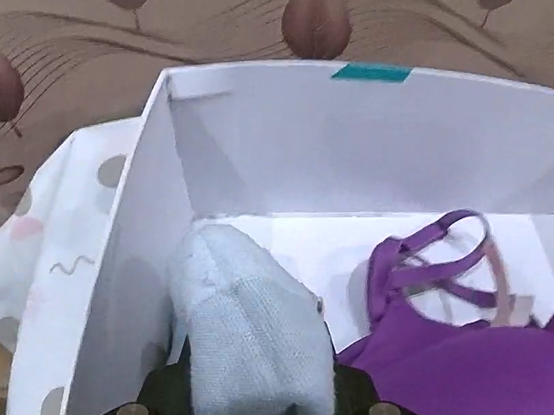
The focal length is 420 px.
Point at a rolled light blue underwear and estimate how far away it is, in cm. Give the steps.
Location: (255, 364)
Opposite edges: (191, 394), (334, 362)
Span in pixels = √((334 - 191)² + (394 - 362)²) = 147 px
True span ≈ 3.1 cm
Distance = focal length · true span / span in pixels = 420 · 3.1 / 147 = 8.9 cm
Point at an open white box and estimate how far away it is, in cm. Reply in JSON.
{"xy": [153, 254], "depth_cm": 19.5}
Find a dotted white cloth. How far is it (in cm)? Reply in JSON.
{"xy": [44, 254], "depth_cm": 26.9}
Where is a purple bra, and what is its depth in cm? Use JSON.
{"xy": [474, 377], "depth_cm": 13.2}
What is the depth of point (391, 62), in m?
0.336
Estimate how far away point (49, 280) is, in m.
0.255
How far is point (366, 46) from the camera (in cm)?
32.5
